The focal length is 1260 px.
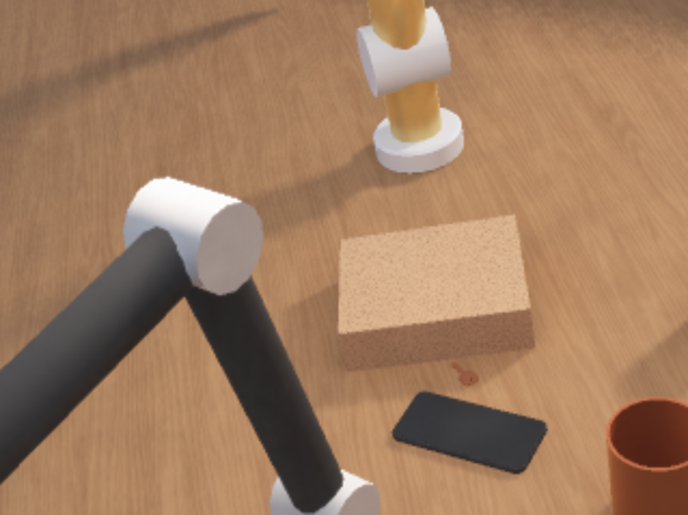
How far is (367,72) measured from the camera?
1.620 metres

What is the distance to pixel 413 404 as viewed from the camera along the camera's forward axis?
4.287ft

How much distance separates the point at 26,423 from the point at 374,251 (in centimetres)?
77.6

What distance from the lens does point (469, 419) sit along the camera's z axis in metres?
1.275

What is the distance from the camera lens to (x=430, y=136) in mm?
1650

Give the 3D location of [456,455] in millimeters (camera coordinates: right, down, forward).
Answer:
(111, 197, 1243)

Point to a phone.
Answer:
[471, 432]

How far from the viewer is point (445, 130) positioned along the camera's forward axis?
1.659 meters

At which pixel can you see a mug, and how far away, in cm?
(663, 494), 106.9 cm

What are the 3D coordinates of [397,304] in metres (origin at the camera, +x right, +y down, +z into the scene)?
(0.058, 0.051, 1.361)

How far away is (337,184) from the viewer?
1670 millimetres

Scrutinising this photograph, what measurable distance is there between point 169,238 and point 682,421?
1.826 feet

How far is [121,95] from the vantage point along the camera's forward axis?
1979mm

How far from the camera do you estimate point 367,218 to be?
159.6 cm

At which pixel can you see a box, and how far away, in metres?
(432,294), 1.364 metres
